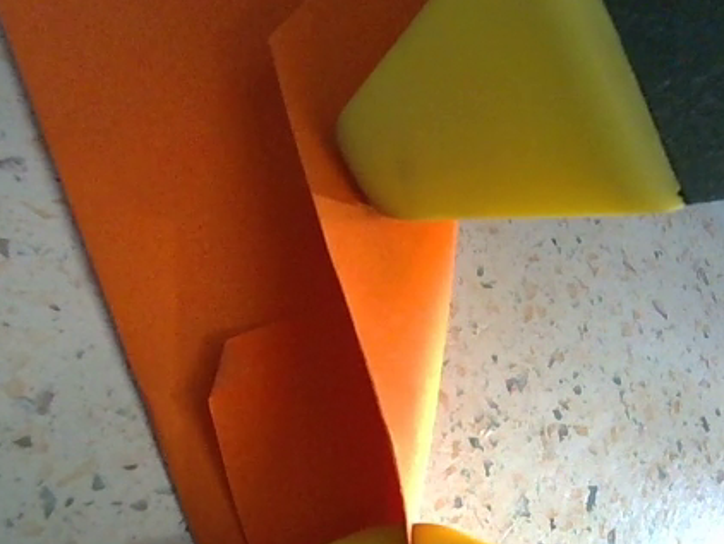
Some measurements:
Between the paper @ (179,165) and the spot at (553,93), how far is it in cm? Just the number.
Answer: 5.4
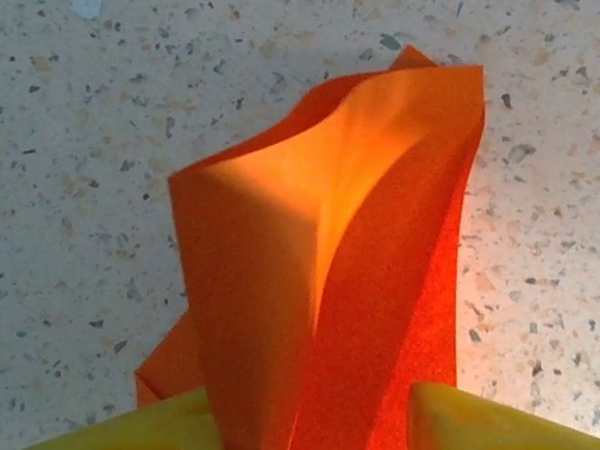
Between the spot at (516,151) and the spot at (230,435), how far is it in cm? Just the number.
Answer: 8.8
